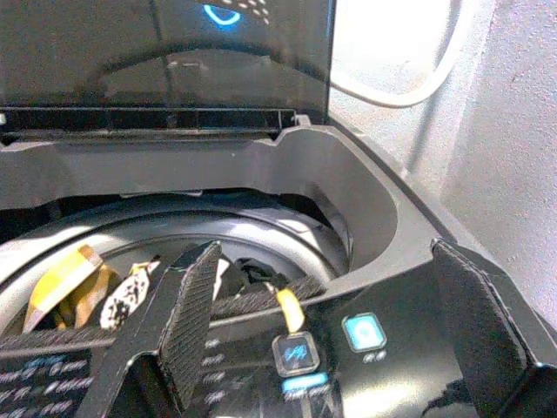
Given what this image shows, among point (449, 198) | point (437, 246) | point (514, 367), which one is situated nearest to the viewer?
point (514, 367)

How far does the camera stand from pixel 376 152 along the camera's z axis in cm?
36.4

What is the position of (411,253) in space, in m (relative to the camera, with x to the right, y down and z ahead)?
(0.082, 0.029, 0.224)

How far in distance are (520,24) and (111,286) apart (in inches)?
28.89

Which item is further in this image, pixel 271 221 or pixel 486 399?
pixel 271 221

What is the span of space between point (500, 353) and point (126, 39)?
1.371 feet

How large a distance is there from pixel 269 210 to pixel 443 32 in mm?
437

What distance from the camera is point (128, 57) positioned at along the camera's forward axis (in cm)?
37.9

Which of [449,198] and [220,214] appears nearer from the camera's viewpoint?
[220,214]

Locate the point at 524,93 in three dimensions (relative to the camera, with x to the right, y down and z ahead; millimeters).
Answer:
(399, -188, 579)

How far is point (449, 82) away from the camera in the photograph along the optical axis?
65.9 centimetres

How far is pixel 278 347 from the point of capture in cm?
15.6

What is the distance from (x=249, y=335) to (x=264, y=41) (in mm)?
349

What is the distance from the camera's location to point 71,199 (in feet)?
1.478

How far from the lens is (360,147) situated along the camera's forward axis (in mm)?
390

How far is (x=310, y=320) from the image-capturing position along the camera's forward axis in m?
0.168

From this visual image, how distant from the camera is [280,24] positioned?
401mm

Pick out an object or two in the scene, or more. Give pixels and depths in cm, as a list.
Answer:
- glossy control panel [348, 348]: 15.7 cm
- drum [253, 235]: 48.6 cm
